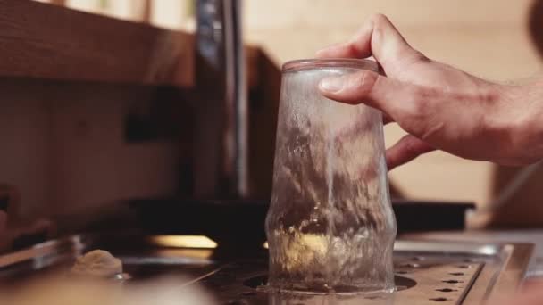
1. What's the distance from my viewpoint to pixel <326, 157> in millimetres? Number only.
870
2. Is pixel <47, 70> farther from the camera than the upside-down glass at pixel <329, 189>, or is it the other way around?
pixel <47, 70>
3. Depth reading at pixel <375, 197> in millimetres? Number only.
882
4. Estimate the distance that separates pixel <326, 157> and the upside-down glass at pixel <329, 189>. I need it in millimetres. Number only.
21
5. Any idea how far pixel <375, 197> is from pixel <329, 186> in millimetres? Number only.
34
